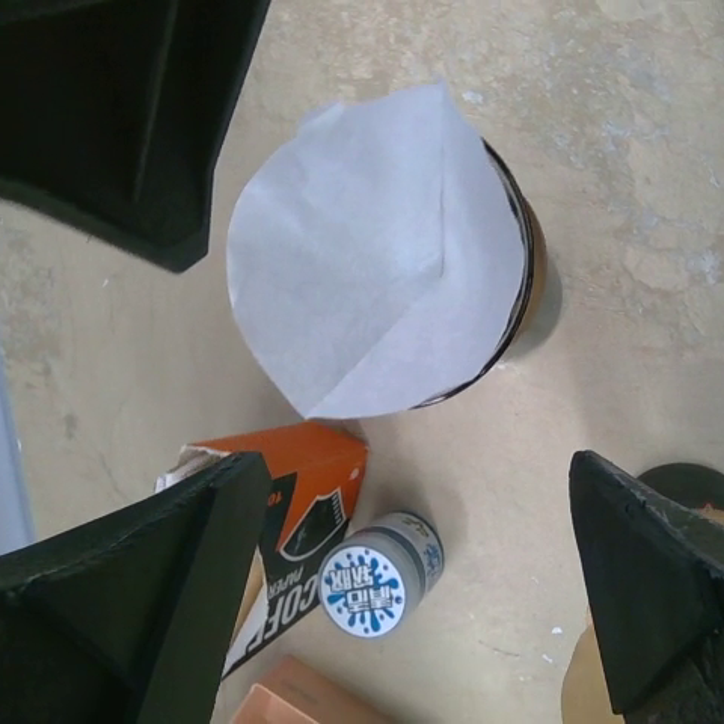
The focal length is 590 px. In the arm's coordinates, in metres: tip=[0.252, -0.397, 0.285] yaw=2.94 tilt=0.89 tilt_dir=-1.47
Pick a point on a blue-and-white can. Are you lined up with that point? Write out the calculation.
Blue-and-white can: pixel (379, 573)
Where the gripper would land if lowered straight down: (561, 405)
Offset right in the picture: about -0.103 m
Offset up in the picture: about -0.104 m
Picture right, in the arm's axes = (cos(yaw), sin(yaw)) = (cos(2.94), sin(2.94)) = (-0.980, 0.200)
Picture up, in the arm's axes = (-sin(yaw), cos(yaw)) = (-0.200, -0.980)
Move = offset right * picture right + offset up * picture up = -0.103 * (-0.980, 0.200) + (-0.104) * (-0.200, -0.980) = (0.122, 0.081) m
New position = tip + move = (0.252, -0.397) + (0.122, 0.081) = (0.374, -0.316) m
Distance to move = sqrt(0.122^2 + 0.081^2) = 0.146 m
Lined up (within 0.02 m)? 0.146 >= 0.02, so no
